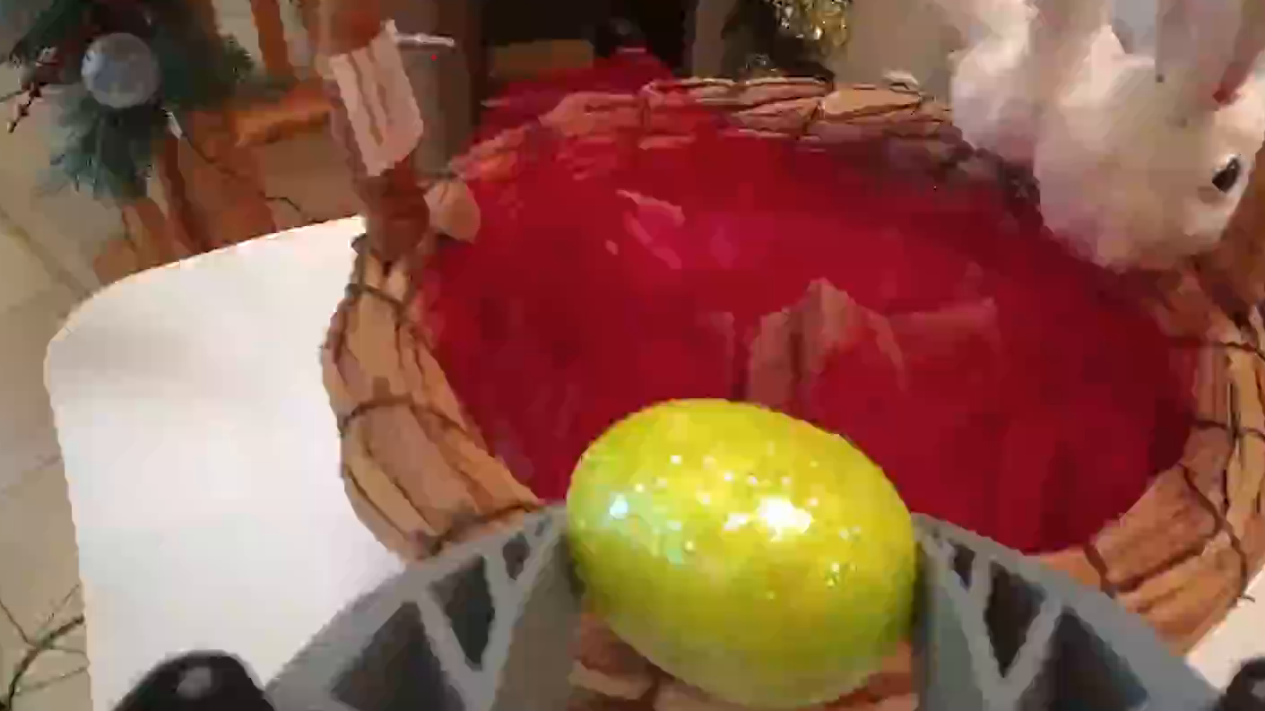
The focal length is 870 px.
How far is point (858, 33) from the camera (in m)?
1.430
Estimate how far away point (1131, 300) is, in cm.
23.9
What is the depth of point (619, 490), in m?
0.106
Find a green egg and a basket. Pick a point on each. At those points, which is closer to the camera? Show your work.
Green egg: at (743, 569), depth ≈ 9.3 cm
Basket: at (1208, 463), depth ≈ 18.5 cm
Comparison: 9.3 < 18.5
Closer to the camera: green egg
